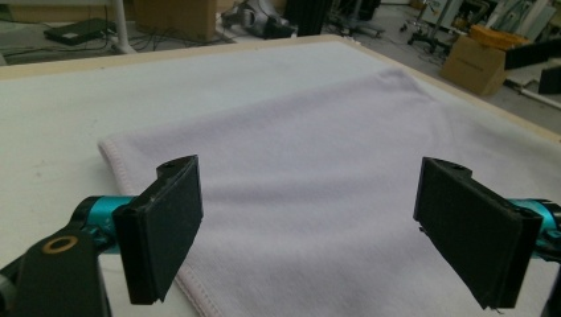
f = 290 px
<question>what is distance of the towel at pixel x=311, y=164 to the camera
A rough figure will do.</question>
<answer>232 mm</answer>
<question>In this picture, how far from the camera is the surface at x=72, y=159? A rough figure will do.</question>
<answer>188 mm</answer>
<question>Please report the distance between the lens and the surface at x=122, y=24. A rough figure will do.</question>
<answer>1625 mm</answer>
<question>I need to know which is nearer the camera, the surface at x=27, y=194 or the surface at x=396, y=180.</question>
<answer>The surface at x=27, y=194</answer>
